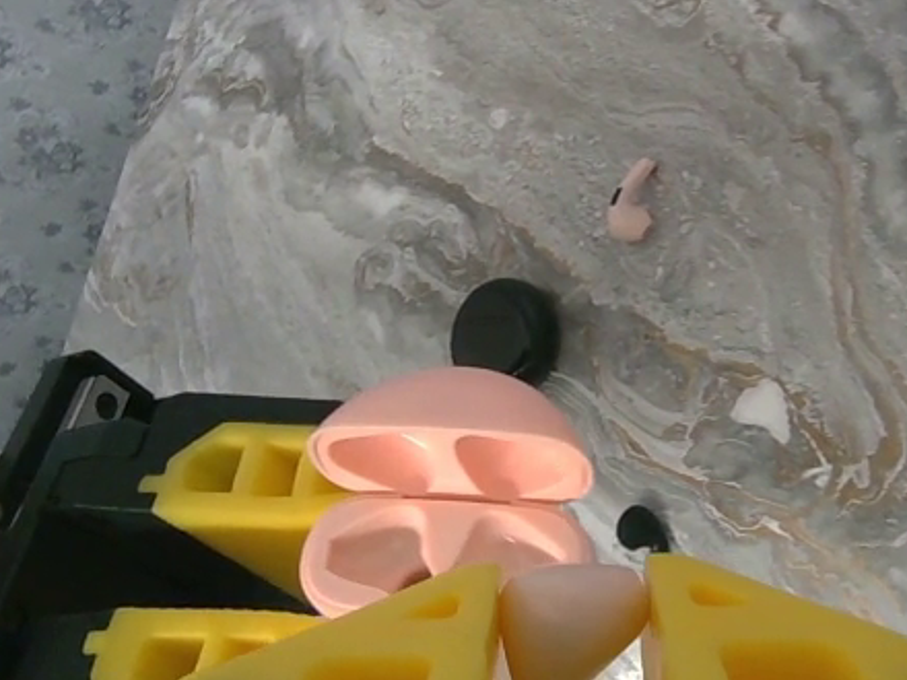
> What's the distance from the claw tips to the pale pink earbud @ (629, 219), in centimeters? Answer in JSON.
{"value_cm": 21.7}
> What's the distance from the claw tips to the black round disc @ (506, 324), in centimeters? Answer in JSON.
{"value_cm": 22.2}
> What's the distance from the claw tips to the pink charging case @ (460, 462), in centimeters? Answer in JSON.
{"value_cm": 4.1}
